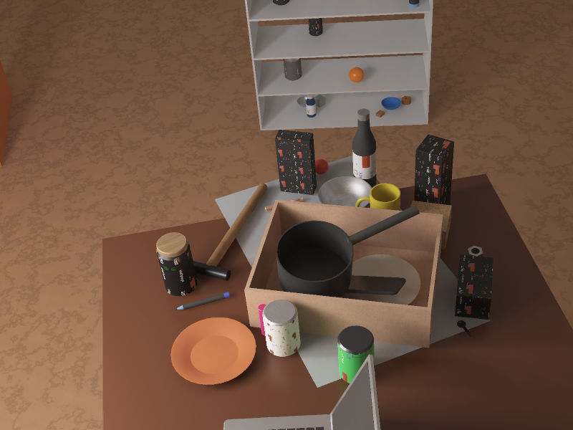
Operator: How far does the bottle at column 364, row 150 sit from the box at column 434, row 170? I need it in m. Roughly is fine. Tell me briefly.
Robot: About 0.2m, straight-line.
Operator: Please compare the bottle at column 364, row 150 and the spot at pixel column 366, row 312 and say which is nearer to the camera. Reply in plain English.
Robot: The spot at pixel column 366, row 312, by the look of it.
Operator: i need the depth for the hammer at column 229, row 239
I need it in m. Roughly is fine. Tell me briefly.
Robot: Maybe 2.1m.
Operator: Which of the spot at pixel column 566, row 36 and the nut at column 475, row 250 is the camera farther from? Tell me briefly.
Robot: The spot at pixel column 566, row 36, I'd say.
Operator: please estimate depth for the box at column 434, row 170
I need it in m. Roughly is fine. Answer in a sentence.
Robot: That's 2.0m.
Operator: closer one? the spot at pixel column 456, row 175 / the spot at pixel column 513, row 378
Answer in a sentence.
Robot: Pretty sure it's the spot at pixel column 513, row 378.
